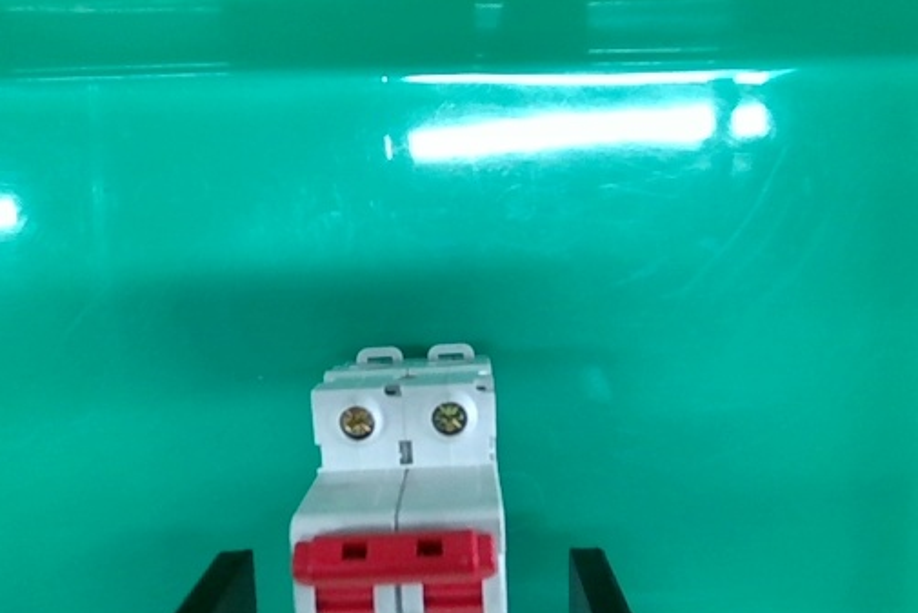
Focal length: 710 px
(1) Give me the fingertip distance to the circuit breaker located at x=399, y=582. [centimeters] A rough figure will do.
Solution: 5
